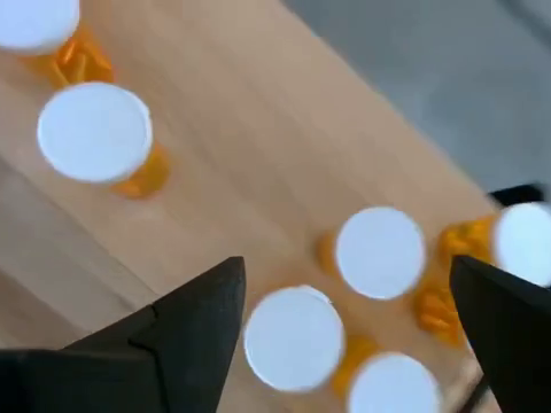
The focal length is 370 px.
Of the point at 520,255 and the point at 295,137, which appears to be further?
the point at 295,137

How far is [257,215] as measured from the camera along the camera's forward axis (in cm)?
22.9

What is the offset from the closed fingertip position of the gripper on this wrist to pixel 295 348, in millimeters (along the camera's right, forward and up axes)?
(-14, 54, -43)

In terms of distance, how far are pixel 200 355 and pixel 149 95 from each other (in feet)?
0.638

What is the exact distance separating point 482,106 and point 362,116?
113.6 cm

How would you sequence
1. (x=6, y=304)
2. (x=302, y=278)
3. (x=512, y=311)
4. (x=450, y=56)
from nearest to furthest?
1. (x=512, y=311)
2. (x=302, y=278)
3. (x=6, y=304)
4. (x=450, y=56)

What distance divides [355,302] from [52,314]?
0.908 feet

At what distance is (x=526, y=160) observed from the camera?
1142mm

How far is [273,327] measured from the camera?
161 millimetres

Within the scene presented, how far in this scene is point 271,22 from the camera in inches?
9.71

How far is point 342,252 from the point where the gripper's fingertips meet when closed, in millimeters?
62

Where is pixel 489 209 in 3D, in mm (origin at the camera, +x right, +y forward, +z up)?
(151, 246, -2)

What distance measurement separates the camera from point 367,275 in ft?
0.552

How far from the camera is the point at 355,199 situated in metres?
0.236

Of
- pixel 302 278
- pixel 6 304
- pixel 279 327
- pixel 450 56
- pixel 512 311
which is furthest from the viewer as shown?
pixel 450 56

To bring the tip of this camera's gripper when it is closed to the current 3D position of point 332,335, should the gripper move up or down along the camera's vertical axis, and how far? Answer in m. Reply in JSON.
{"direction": "down", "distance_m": 0.039}

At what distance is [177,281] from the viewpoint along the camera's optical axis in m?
0.223

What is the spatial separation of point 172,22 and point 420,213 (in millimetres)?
202

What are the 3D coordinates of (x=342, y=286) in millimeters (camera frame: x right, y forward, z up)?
(43, 230, -50)

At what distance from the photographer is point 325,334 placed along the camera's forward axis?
0.163 metres

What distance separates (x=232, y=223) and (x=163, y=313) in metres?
0.156

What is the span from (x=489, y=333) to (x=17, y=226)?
393 mm

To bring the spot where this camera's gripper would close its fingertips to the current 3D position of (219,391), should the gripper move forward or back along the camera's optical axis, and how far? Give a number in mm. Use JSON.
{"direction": "back", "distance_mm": 19}

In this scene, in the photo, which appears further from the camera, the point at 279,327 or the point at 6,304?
the point at 6,304

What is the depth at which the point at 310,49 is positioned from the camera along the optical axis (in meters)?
0.246

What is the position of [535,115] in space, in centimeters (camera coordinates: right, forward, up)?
(88.8, 116.9, 31.3)
